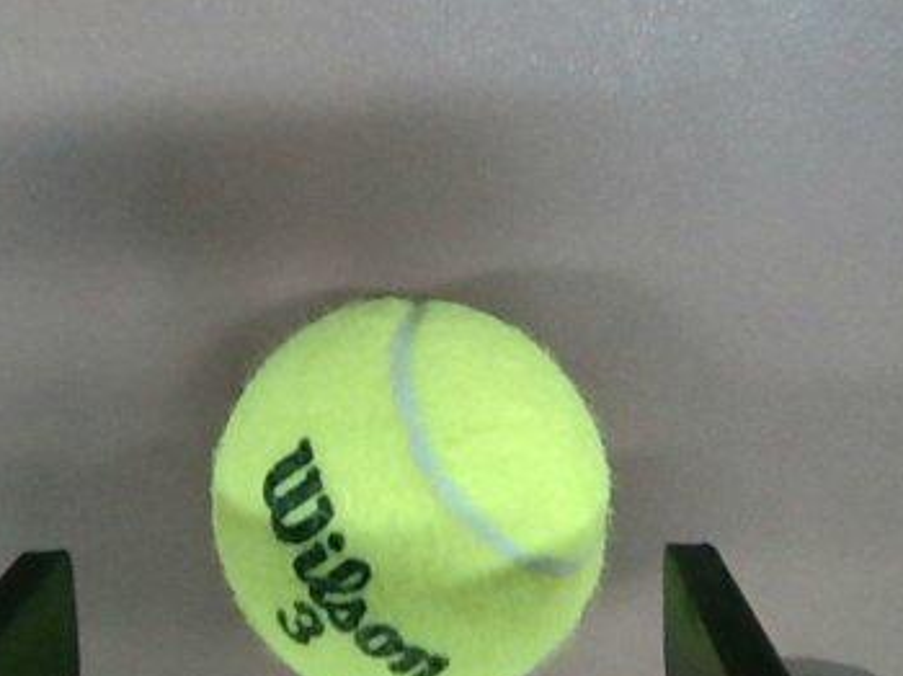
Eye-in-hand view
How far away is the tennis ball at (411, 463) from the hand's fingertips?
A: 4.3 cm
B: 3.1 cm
B: 3.1 cm
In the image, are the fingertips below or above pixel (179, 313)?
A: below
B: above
A: below
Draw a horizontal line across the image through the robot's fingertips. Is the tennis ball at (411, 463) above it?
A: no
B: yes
B: yes
